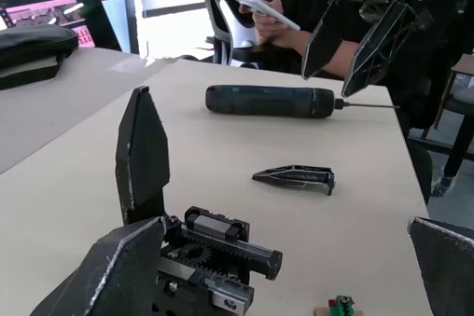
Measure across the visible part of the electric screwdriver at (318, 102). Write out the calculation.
True span ≈ 26.8 cm
Endpoints: (205, 99), (389, 105)
Apparent span = √((389 − 205)² + (105 − 99)²) = 184 px
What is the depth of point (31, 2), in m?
0.805
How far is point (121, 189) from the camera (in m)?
0.155
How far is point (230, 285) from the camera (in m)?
0.164
